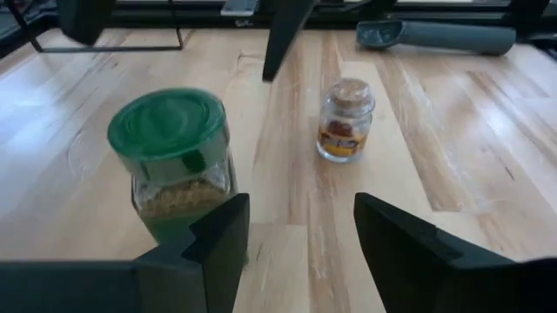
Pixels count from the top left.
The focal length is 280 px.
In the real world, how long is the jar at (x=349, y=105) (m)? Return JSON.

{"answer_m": 0.07}

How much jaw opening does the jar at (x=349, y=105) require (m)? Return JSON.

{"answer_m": 0.04}

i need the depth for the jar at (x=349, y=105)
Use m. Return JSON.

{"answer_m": 0.21}

